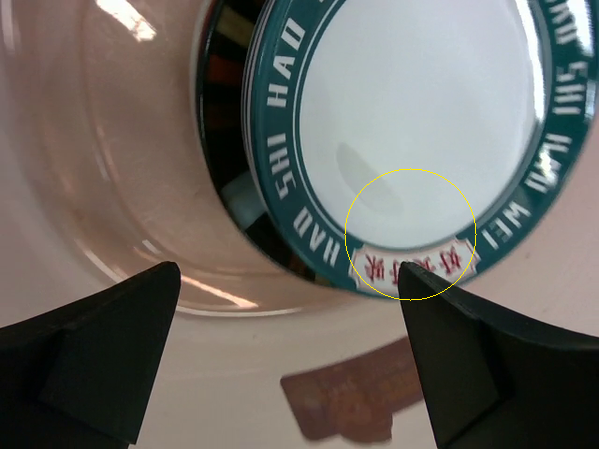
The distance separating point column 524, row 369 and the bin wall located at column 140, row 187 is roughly 21.5 centimetres.
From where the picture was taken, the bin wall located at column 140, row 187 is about 22.2 centimetres away.
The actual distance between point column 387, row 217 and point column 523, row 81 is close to 11.4 centimetres.
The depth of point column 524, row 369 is 6.6 centimetres.
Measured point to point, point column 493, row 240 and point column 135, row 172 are 22.5 centimetres apart.
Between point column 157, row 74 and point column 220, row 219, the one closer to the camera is point column 157, row 74.
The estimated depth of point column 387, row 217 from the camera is 21.6 centimetres.
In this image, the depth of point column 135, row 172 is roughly 21.8 centimetres.
